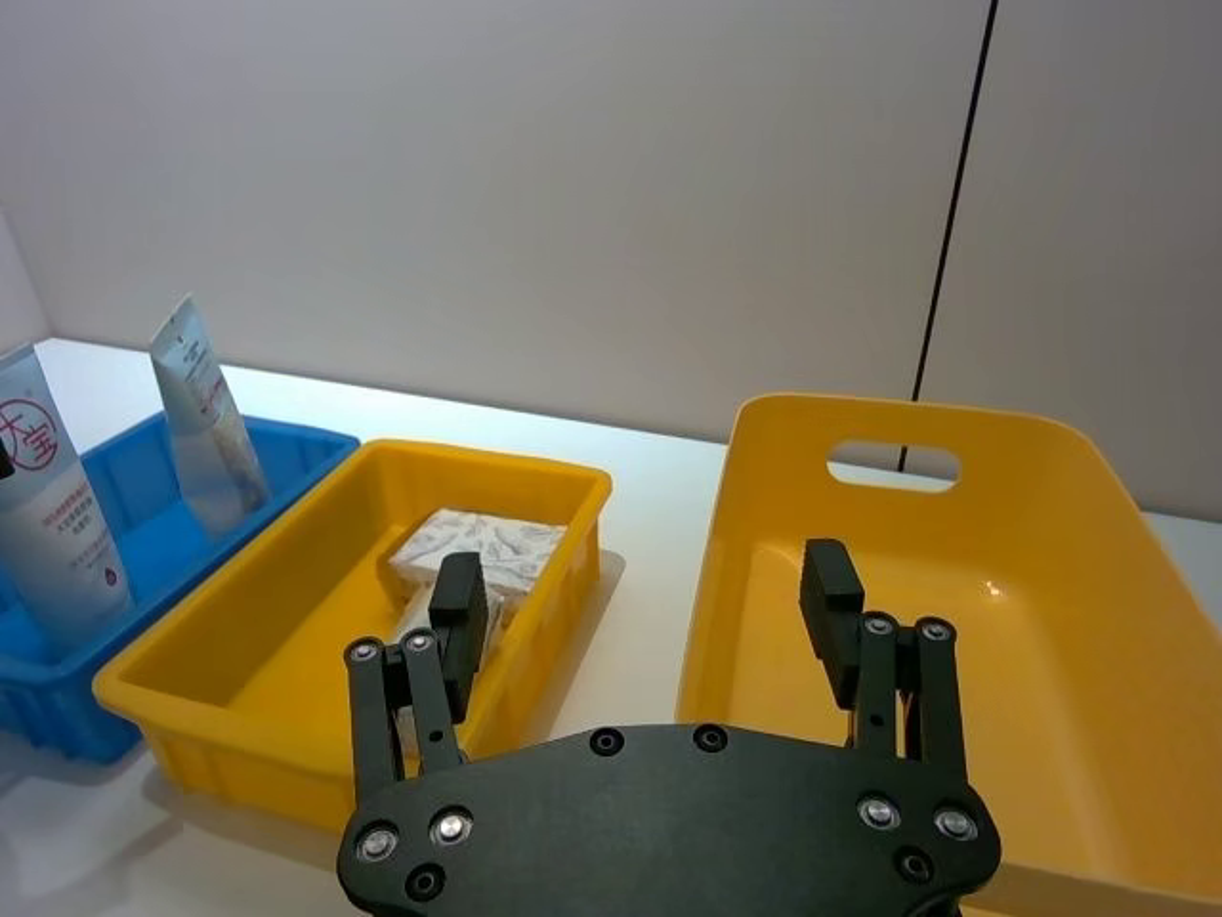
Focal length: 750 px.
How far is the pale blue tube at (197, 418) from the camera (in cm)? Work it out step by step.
Real span ≈ 4.0 cm
Edge pixels: (168, 429), (235, 405)
Span in the image = sqrt((235 - 168)^2 + (429 - 405)^2) = 71 px
Depth = focal length * real span / span in the image = 750 * 4.0 / 71 = 42.3 cm
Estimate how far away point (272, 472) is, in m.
0.531
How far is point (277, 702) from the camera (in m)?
0.398
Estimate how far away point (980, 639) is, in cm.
43.6
